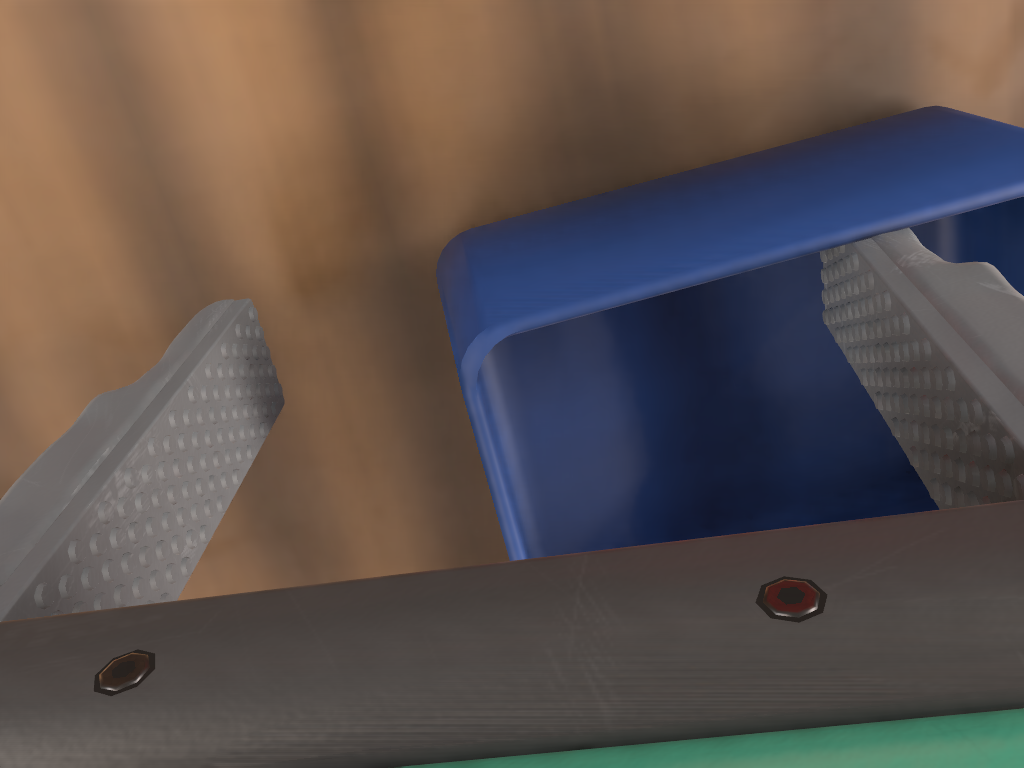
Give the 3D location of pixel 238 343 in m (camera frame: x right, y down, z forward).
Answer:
(-0.051, -0.008, 0.177)

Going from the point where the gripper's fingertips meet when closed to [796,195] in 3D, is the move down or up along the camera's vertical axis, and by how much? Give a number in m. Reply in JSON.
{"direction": "up", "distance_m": 0.020}

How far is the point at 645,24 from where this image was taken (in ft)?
0.632

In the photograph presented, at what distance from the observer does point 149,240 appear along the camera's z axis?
19.6 cm

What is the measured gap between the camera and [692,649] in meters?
0.065

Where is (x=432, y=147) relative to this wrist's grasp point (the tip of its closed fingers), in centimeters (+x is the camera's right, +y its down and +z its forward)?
(-2.1, -3.5, 1.2)

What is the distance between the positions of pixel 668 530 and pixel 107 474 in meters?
0.149

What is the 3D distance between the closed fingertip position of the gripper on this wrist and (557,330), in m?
0.030

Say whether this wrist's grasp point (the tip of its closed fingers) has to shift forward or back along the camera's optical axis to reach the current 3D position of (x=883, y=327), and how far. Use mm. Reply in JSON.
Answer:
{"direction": "back", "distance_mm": 45}

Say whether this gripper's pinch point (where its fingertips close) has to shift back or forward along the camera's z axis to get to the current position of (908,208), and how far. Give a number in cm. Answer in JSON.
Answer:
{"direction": "back", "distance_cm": 3.1}

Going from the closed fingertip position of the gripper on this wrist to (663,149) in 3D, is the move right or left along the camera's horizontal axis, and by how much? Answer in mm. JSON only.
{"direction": "right", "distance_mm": 28}

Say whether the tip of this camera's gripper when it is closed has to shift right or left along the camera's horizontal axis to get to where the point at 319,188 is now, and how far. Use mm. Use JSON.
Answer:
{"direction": "left", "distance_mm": 44}

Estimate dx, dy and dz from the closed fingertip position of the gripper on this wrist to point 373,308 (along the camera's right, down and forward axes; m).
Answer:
(-0.035, -0.002, 0.024)

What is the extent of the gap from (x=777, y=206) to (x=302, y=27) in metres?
0.096

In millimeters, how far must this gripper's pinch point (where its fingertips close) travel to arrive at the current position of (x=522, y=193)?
32

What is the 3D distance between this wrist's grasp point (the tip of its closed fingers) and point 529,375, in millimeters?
35

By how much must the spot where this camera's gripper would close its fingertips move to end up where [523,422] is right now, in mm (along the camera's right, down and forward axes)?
(-2, 23, 38)

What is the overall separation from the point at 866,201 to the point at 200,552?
0.406ft

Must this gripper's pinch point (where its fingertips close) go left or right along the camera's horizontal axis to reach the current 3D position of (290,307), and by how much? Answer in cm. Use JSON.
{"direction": "left", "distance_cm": 5.3}

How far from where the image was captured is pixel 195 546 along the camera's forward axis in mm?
148
